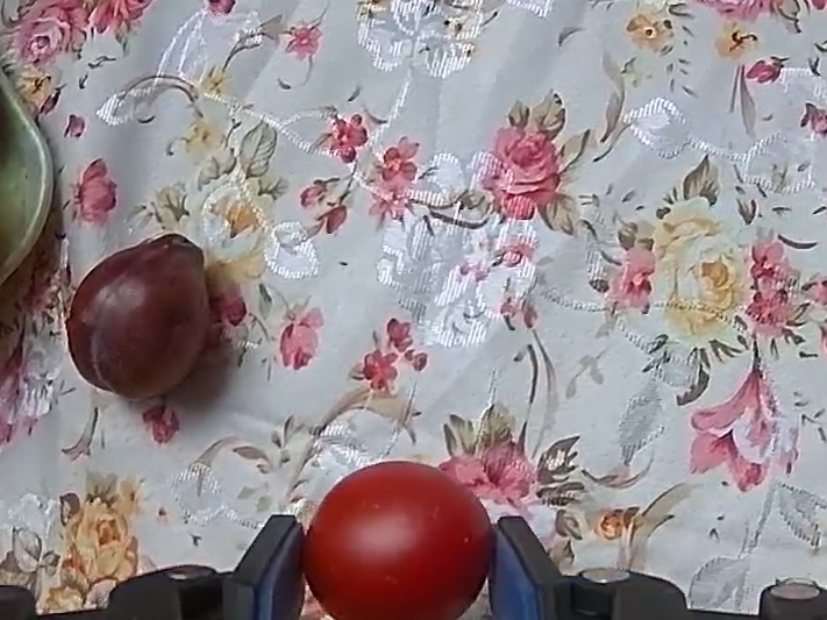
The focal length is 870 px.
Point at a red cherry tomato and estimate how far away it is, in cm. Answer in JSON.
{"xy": [394, 550], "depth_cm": 12.7}
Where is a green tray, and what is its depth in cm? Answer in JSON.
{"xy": [7, 151], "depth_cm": 24.1}
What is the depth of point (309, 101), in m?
0.226
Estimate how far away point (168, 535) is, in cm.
21.4
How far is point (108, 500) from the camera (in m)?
0.218
